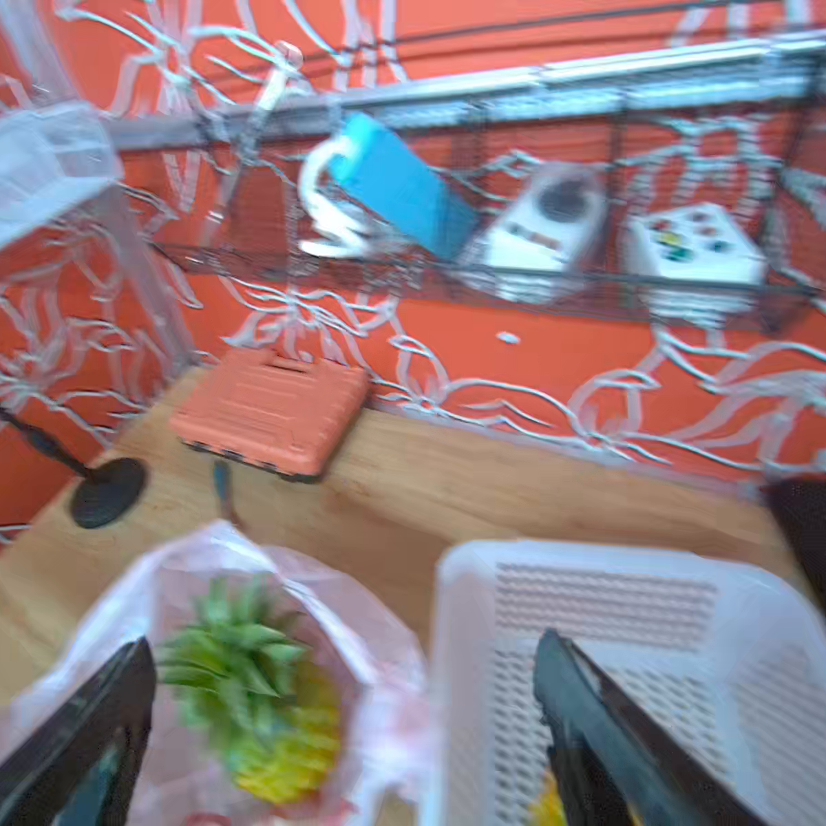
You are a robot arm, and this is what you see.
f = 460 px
what's the side-to-side gap from the fingers to the pineapple @ 255,695
Answer: left 5.9 centimetres
How far up or down in the gripper frame must the TCP shift to be aligned with the pineapple @ 255,695?
Answer: down 19.0 centimetres
Along the line the hand is pointing, how far ahead of the fingertips does the pineapple @ 255,695 lie?
Answer: 11.7 centimetres
